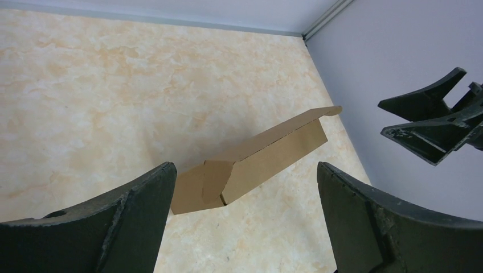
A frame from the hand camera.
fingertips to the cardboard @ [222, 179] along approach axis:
57 mm
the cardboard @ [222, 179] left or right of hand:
Left
